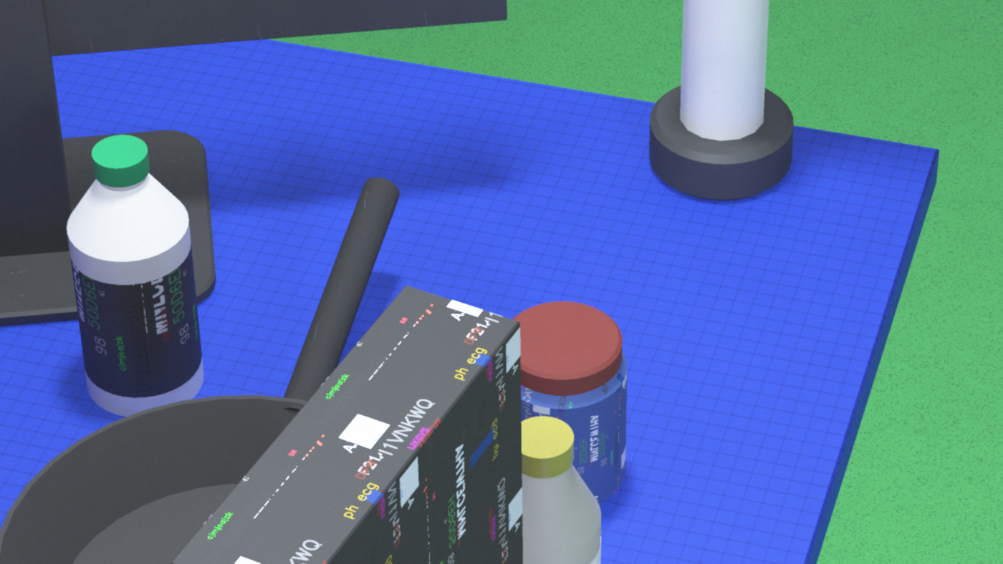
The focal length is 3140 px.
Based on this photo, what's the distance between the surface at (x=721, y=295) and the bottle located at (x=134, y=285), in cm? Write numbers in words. thirty-six centimetres
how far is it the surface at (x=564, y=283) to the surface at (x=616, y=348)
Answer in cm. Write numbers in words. twenty centimetres
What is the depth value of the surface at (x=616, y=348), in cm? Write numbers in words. one hundred sixty-five centimetres
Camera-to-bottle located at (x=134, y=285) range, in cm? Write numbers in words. one hundred seventy-one centimetres
